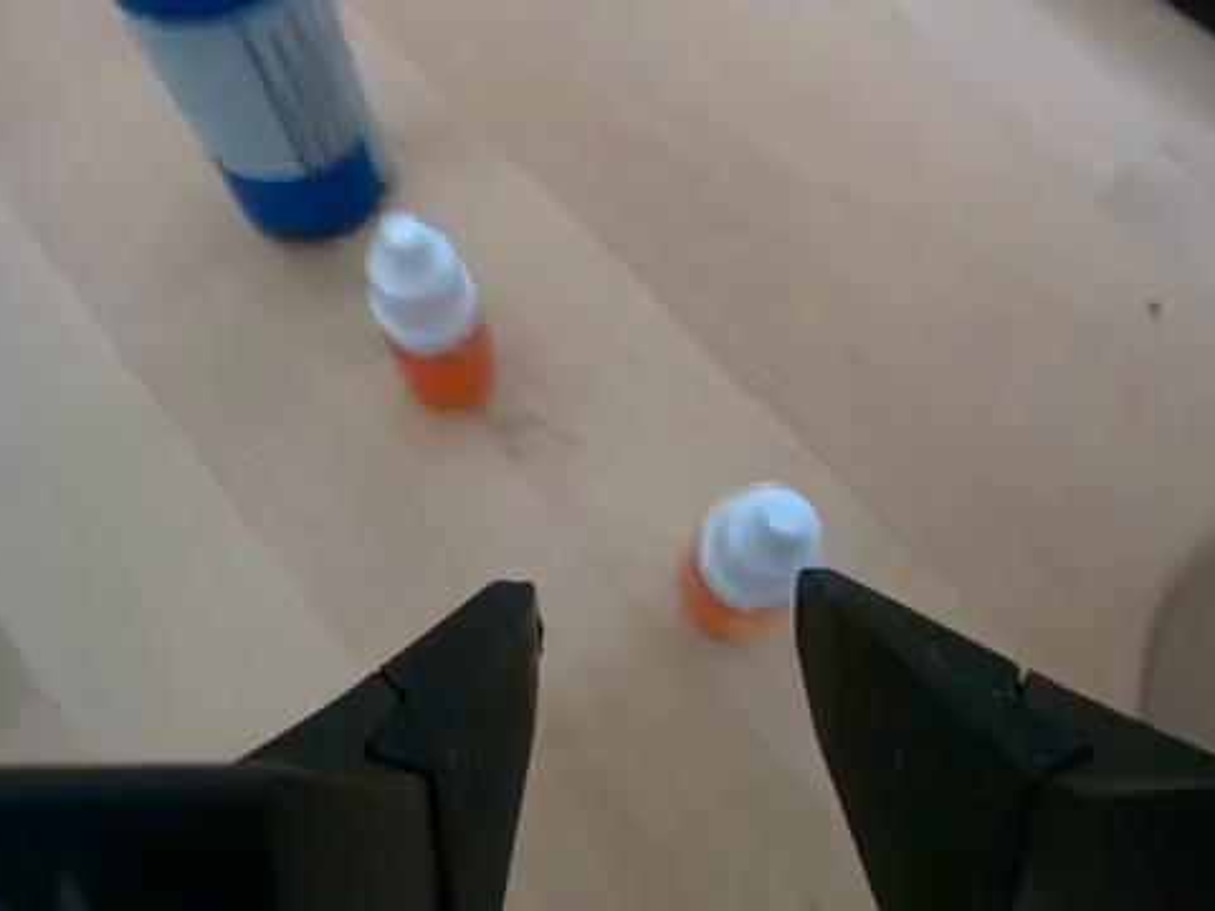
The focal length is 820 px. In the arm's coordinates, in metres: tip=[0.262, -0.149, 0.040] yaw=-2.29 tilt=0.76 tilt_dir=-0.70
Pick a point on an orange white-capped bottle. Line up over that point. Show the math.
Orange white-capped bottle: at (740, 563)
Where the gripper would land: (649, 656)
Offset right in the image ≈ 0.012 m
Offset up in the image ≈ 0.008 m
Image right, in the arm's axes = (cos(yaw), sin(yaw)) = (cos(-2.29), sin(-2.29)) = (-0.659, -0.752)
Image up, in the arm's axes = (-sin(yaw), cos(yaw)) = (0.752, -0.659)
Move = offset right × image right + offset up × image up = 0.012 × (-0.659, -0.752) + 0.008 × (0.752, -0.659) = (-0.002, -0.014) m
New position = tip + move = (0.262, -0.149) + (-0.002, -0.014) = (0.260, -0.163) m
Length of the move = √((-0.002)² + (-0.014)²) = 0.014 m
Lined up already (within 0.02 m)? 0.014 < 0.02, so yes
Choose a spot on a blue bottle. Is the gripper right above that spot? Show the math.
Blue bottle: at (272, 115)
Where the gripper would land: (649, 656)
Offset right in the image ≈ -0.069 m
Offset up in the image ≈ 0.091 m
Image right, in the arm's axes = (cos(yaw), sin(yaw)) = (cos(-2.29), sin(-2.29)) = (-0.659, -0.752)
Image up, in the arm's axes = (-sin(yaw), cos(yaw)) = (0.752, -0.659)
Move = offset right × image right + offset up × image up = -0.069 × (-0.659, -0.752) + 0.091 × (0.752, -0.659) = (0.114, -0.008) m
New position = tip + move = (0.262, -0.149) + (0.114, -0.008) = (0.376, -0.157) m
Length of the move = √(0.114² + (-0.008)²) = 0.114 m
Lined up (within 0.02 m)? 0.114 ≥ 0.02, so no
